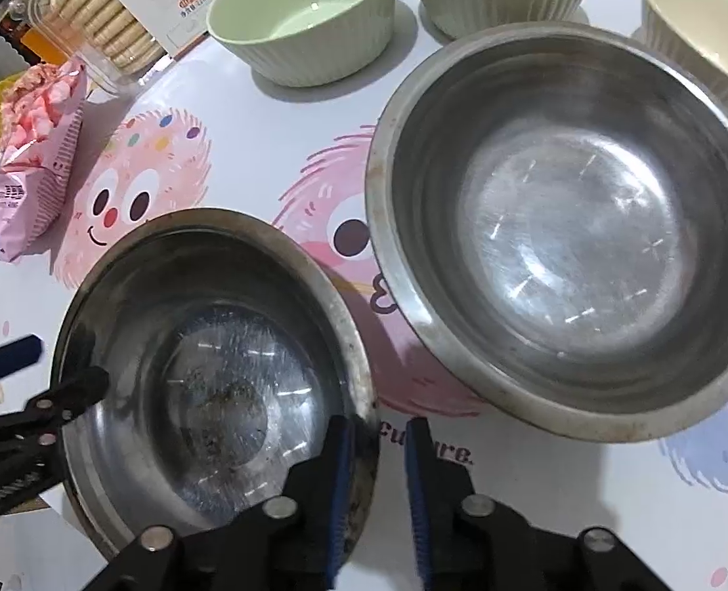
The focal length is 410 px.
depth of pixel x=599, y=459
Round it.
15 cm
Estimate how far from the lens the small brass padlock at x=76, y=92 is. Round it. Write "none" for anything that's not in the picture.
none
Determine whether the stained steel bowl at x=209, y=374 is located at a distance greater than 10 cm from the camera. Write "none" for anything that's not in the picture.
Yep
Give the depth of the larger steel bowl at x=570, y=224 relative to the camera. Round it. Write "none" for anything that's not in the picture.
18 cm
